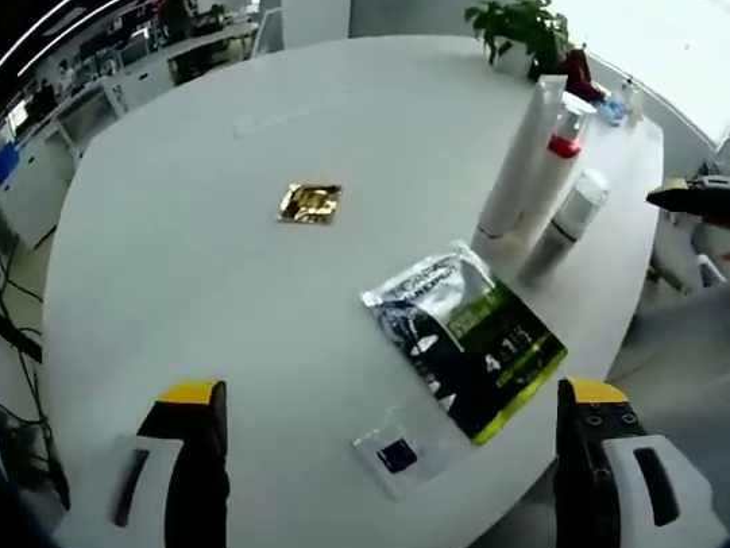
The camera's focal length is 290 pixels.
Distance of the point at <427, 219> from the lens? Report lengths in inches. About 11.9 in from the camera.
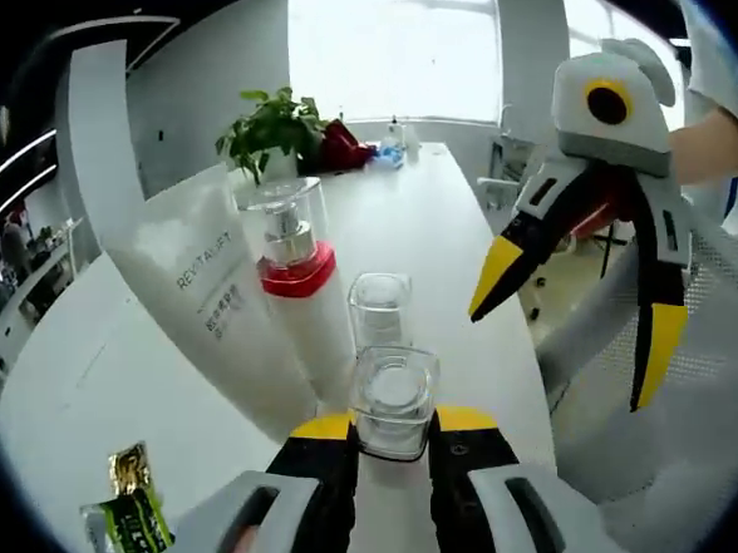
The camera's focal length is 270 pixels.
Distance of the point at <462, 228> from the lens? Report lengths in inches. About 17.7 in from the camera.
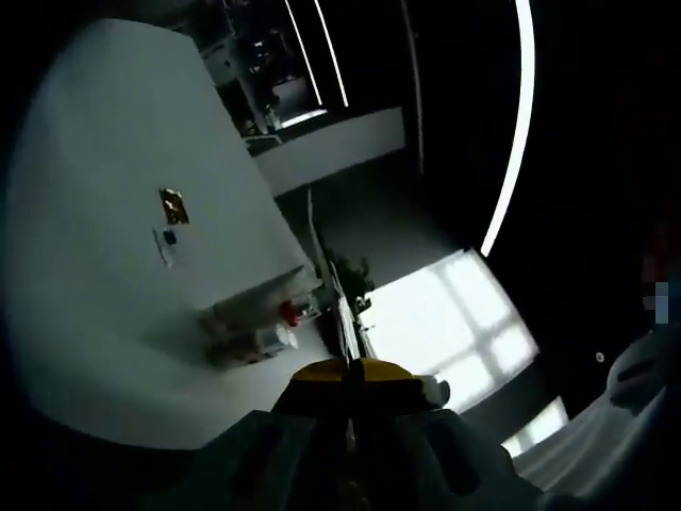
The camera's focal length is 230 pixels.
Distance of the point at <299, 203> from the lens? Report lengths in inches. About 135.9 in from the camera.
